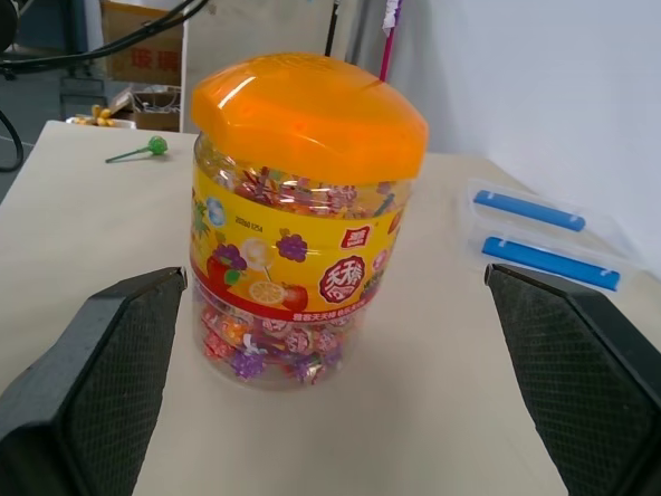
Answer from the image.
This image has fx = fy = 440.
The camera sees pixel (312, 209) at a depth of 22.5 centimeters.
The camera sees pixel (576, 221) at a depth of 61.8 centimeters.
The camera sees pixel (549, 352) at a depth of 7.8 centimeters.
